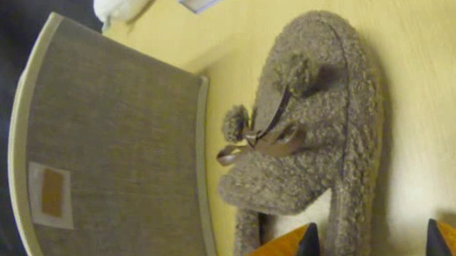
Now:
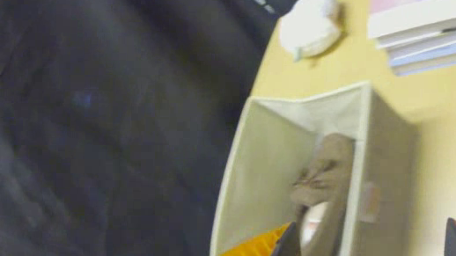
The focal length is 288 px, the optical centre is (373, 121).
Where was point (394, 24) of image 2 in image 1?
out of view
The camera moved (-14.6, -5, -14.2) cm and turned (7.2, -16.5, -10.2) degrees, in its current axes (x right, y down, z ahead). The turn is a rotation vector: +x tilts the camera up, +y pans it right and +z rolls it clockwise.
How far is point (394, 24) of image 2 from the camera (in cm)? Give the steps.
In image 1: out of view, so can't triangulate
Depth: about 42.8 cm
